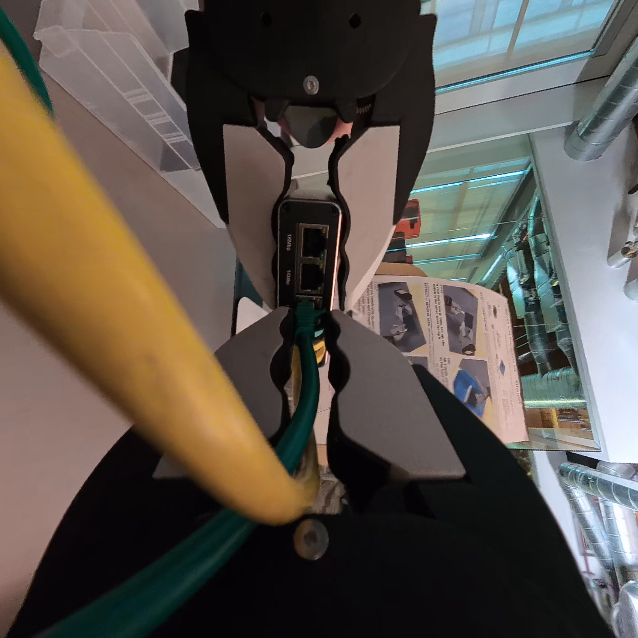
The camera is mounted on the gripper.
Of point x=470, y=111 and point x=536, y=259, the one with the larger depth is point x=536, y=259.
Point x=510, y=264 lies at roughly 14.3ft from the camera.
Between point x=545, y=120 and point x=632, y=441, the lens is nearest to point x=632, y=441.
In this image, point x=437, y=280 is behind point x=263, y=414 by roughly 1.6ft.
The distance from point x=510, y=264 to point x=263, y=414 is 16.8ft.
